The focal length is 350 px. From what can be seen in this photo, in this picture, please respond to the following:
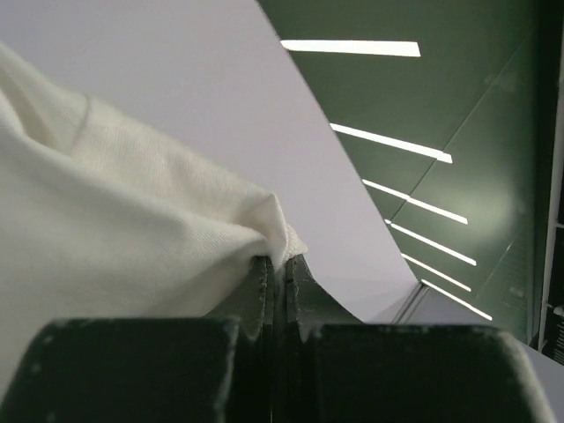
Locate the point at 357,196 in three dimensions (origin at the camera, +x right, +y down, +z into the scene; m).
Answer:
(0.147, -0.037, 0.703)

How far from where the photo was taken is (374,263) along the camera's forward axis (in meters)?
0.854

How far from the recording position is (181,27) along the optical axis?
14.08 inches

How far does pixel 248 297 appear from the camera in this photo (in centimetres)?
9.1

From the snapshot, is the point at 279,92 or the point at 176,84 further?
the point at 279,92

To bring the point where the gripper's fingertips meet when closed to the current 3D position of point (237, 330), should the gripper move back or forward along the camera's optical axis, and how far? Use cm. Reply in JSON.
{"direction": "back", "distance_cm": 11.0}

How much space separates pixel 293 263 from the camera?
122 millimetres

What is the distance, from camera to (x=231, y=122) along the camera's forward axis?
43.8cm

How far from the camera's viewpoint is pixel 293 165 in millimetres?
540

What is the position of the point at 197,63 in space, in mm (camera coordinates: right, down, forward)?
(-98, -168, 383)

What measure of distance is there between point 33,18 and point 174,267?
0.271m

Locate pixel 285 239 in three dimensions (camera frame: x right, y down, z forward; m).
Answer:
(0.000, 0.010, 0.134)

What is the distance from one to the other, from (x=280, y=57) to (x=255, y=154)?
0.439ft

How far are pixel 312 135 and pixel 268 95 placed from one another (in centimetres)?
11.4

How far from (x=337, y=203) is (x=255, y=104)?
10.99 inches

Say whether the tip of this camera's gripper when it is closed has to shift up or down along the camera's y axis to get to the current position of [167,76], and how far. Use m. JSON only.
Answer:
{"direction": "up", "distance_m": 0.165}

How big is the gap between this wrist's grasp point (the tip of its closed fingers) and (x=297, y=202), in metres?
0.427

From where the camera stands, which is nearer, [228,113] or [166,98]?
[166,98]

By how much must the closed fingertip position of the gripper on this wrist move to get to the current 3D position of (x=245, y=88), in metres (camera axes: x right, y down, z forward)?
(-0.049, -0.178, 0.288)

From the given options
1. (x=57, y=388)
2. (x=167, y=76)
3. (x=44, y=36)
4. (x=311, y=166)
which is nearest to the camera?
(x=57, y=388)

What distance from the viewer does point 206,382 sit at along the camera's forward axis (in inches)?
1.23

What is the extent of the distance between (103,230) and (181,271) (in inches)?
1.52

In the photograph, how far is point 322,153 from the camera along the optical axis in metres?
0.583

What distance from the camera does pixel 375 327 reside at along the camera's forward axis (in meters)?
0.035

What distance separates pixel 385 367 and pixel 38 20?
1.197ft

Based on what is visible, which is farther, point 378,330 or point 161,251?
point 161,251

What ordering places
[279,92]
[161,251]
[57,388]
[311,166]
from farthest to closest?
[311,166] → [279,92] → [161,251] → [57,388]
